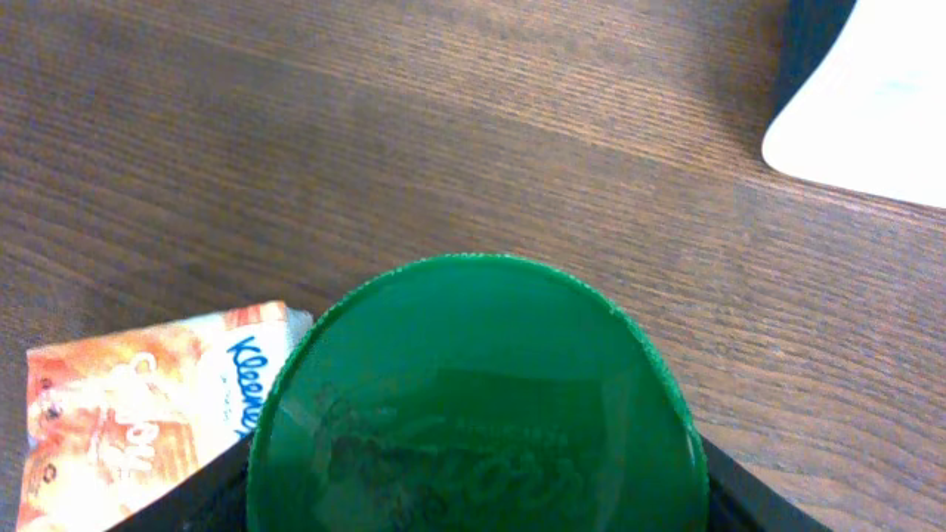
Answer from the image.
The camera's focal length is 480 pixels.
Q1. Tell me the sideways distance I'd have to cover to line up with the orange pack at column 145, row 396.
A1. 8.6 centimetres to the left

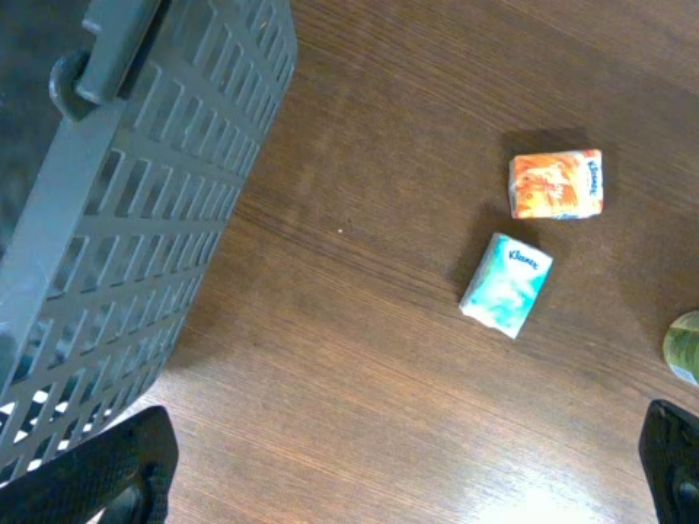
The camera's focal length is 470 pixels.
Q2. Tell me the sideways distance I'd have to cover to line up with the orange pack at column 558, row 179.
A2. 12.2 centimetres to the right

